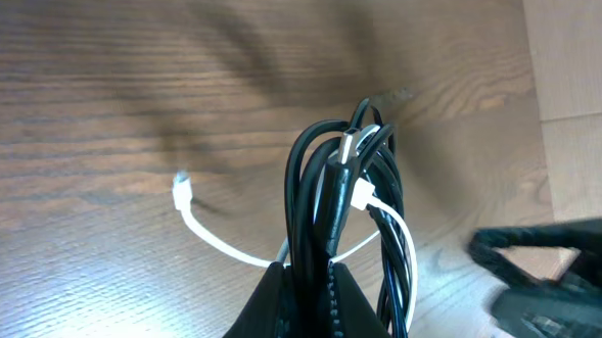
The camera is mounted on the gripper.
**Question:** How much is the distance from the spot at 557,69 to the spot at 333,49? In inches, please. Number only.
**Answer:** 23.5

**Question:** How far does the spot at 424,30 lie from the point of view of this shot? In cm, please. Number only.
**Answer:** 47.5

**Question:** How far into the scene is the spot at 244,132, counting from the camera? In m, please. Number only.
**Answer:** 0.302

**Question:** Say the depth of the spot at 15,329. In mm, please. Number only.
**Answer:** 208

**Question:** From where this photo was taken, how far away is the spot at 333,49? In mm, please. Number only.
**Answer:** 369

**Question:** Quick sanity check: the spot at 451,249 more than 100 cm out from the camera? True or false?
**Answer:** False.

